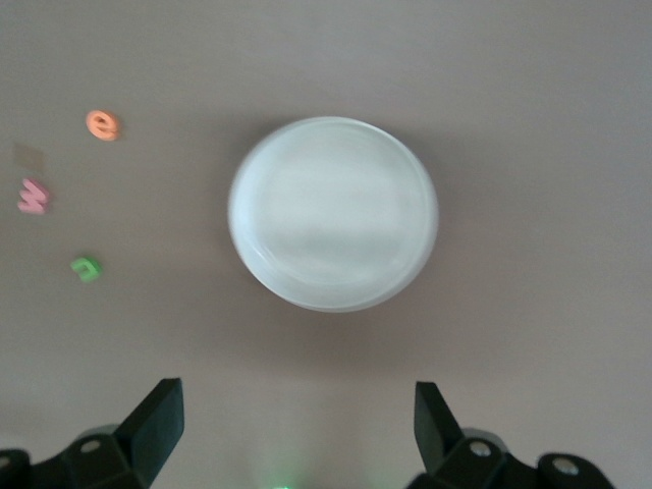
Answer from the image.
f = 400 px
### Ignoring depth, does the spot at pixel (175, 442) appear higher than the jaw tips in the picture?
No.

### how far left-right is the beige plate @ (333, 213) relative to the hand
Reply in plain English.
From here, 1.8 centimeters right.

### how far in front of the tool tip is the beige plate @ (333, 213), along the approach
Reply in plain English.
25.1 centimeters ahead.

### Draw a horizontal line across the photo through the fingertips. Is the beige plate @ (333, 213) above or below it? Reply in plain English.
The beige plate @ (333, 213) appears above the fingertips in the photo.

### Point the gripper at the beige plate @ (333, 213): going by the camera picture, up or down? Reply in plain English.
Head up to aim at the beige plate @ (333, 213).

